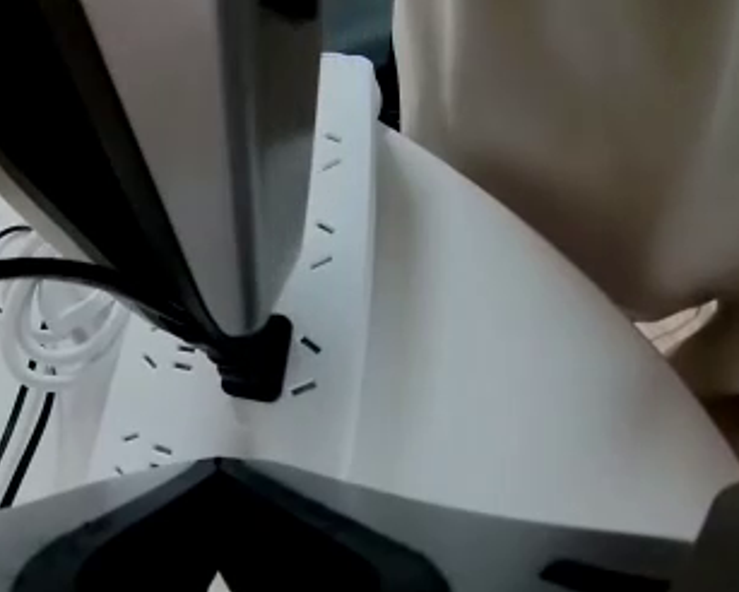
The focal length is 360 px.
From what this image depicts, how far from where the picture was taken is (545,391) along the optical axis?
13.6 cm

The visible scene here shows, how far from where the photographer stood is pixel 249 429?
0.107 m

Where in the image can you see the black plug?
[258,362]

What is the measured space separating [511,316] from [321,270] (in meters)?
0.076

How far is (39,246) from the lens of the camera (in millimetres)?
174

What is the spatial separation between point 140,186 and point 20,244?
0.786ft

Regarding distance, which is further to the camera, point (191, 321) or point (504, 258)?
point (504, 258)

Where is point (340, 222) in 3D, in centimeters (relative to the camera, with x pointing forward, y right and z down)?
(13.8, -1.0, -2.8)

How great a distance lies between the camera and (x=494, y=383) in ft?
0.451

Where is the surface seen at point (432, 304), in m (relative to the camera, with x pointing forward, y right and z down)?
(0.151, 0.025, 0.003)

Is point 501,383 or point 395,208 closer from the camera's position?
point 501,383

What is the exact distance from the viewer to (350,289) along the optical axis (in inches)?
5.01

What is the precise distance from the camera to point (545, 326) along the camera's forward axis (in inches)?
5.75

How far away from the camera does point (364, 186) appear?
146 millimetres

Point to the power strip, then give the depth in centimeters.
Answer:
(364,265), 13.2 centimeters

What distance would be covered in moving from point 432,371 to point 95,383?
0.149 metres

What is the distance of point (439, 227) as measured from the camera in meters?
0.166

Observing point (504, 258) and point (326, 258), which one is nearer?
point (326, 258)

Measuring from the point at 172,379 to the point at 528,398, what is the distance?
0.418 feet
